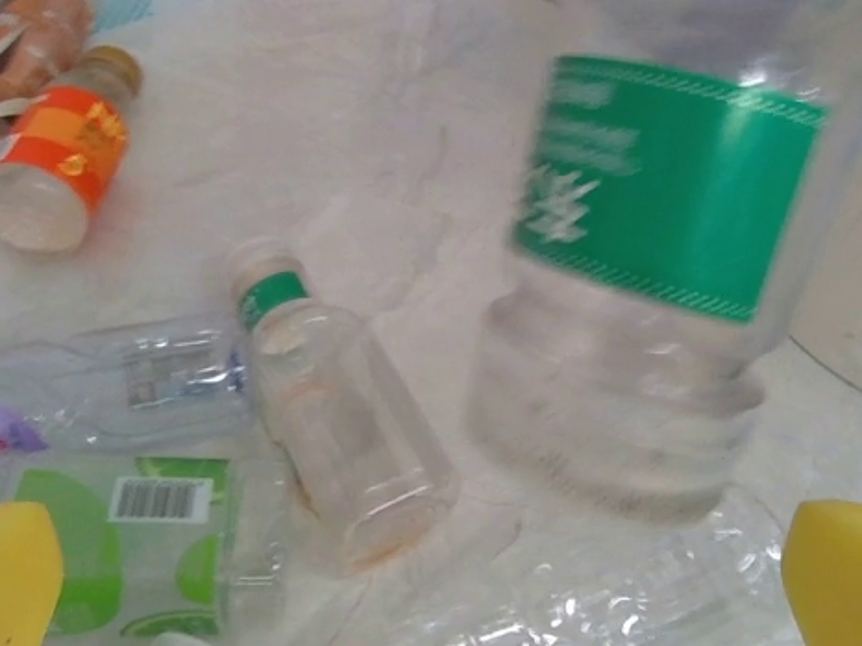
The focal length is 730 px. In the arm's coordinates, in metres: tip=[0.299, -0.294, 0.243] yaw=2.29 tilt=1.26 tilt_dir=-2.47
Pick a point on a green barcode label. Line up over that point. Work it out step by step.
Green barcode label: pixel (139, 534)
Where the gripper would land: below the image
Error right in the image ~ -0.072 m
Error up in the image ~ 0.074 m
Image right, in the arm's axes = (cos(yaw), sin(yaw)) = (cos(2.29), sin(2.29)) = (-0.659, 0.752)
Image up, in the arm's axes = (-sin(yaw), cos(yaw)) = (-0.752, -0.659)
Move = error right * image right + error up * image up = -0.072 * (-0.659, 0.752) + 0.074 * (-0.752, -0.659) = (-0.008, -0.103) m
New position = tip + move = (0.299, -0.294) + (-0.008, -0.103) = (0.291, -0.397) m
Distance to move = sqrt((-0.008)**2 + (-0.103)**2) = 0.103 m
Already lined up (within 0.02 m)? 0.103 >= 0.02, so no
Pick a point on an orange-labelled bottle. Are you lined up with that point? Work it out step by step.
Orange-labelled bottle: pixel (47, 163)
Where the gripper would land: below the image
Error right in the image ~ -0.163 m
Error up in the image ~ 0.254 m
Image right, in the arm's axes = (cos(yaw), sin(yaw)) = (cos(2.29), sin(2.29)) = (-0.659, 0.752)
Image up, in the arm's axes = (-sin(yaw), cos(yaw)) = (-0.752, -0.659)
Move = error right * image right + error up * image up = -0.163 * (-0.659, 0.752) + 0.254 * (-0.752, -0.659) = (-0.084, -0.290) m
New position = tip + move = (0.299, -0.294) + (-0.084, -0.290) = (0.215, -0.584) m
Distance to move = sqrt((-0.084)**2 + (-0.290)**2) = 0.302 m
Lined up (within 0.02 m)? 0.302 >= 0.02, so no
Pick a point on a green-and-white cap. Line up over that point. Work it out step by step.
Green-and-white cap: pixel (272, 291)
Where the gripper would land: below the image
Error right in the image ~ -0.042 m
Error up in the image ~ 0.198 m
Image right, in the arm's axes = (cos(yaw), sin(yaw)) = (cos(2.29), sin(2.29)) = (-0.659, 0.752)
Image up, in the arm's axes = (-sin(yaw), cos(yaw)) = (-0.752, -0.659)
Move = error right * image right + error up * image up = -0.042 * (-0.659, 0.752) + 0.198 * (-0.752, -0.659) = (-0.121, -0.162) m
New position = tip + move = (0.299, -0.294) + (-0.121, -0.162) = (0.178, -0.456) m
Distance to move = sqrt((-0.121)**2 + (-0.162)**2) = 0.202 m
Already lined up (within 0.02 m)? 0.202 >= 0.02, so no
